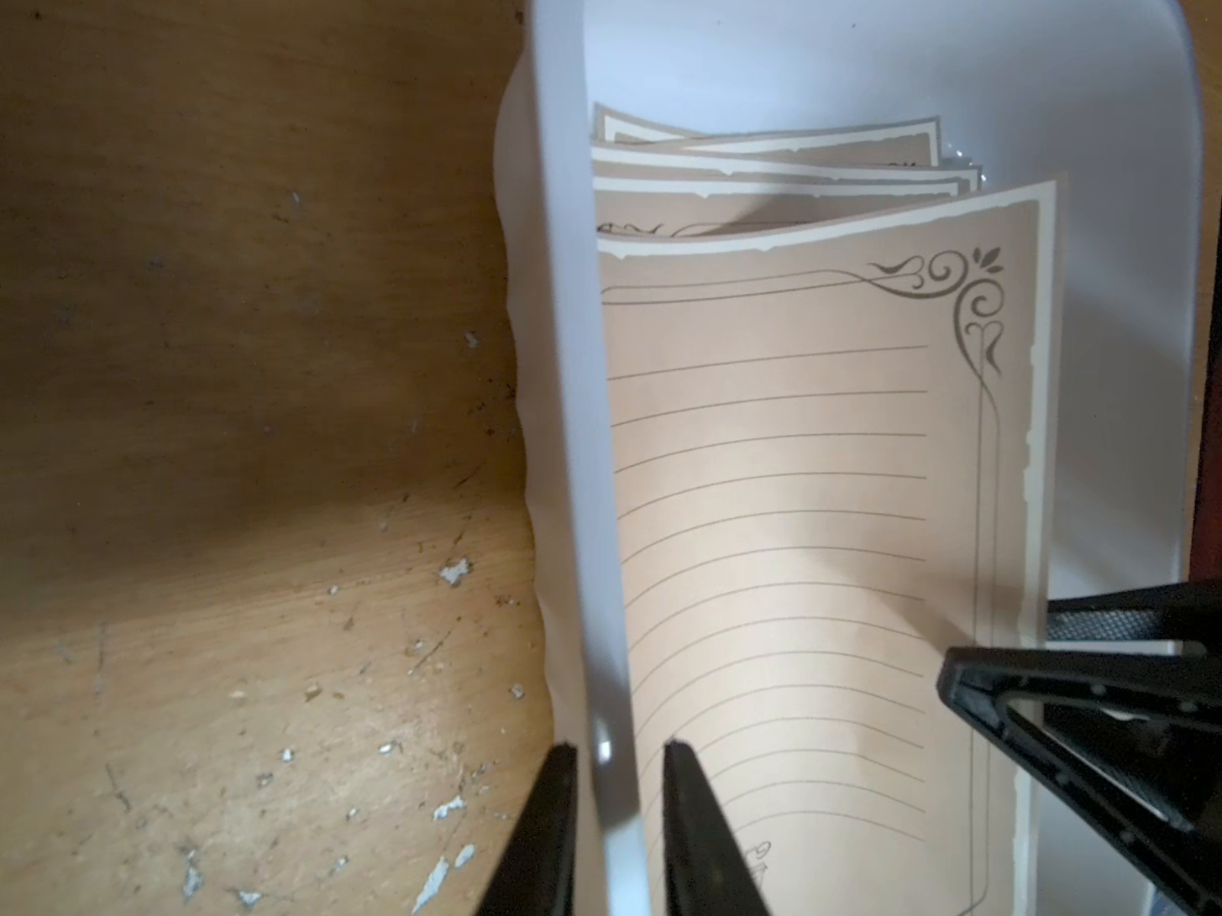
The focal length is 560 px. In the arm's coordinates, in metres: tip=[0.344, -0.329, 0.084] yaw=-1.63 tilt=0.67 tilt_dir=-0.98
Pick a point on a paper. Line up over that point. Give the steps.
Paper: pixel (833, 386)
Spot straight below the gripper: (609, 769)
Gap right in the picture ≈ 0.107 m
Gap up in the picture ≈ 0.061 m
Picture right, in the arm's axes = (cos(yaw), sin(yaw)) = (cos(-1.63), sin(-1.63)) = (-0.059, -0.998)
Picture up, in the arm's axes = (-sin(yaw), cos(yaw)) = (0.998, -0.059)
Move = gap right × picture right + gap up × picture up = 0.107 × (-0.059, -0.998) + 0.061 × (0.998, -0.059) = (0.055, -0.110) m
Goal = tip + move = (0.344, -0.329) + (0.055, -0.110) = (0.399, -0.439) m
Length of the move = √(0.055² + (-0.110)²) = 0.123 m
Lined up before moving (within 0.02 m)? 0.123 ≥ 0.02, so no
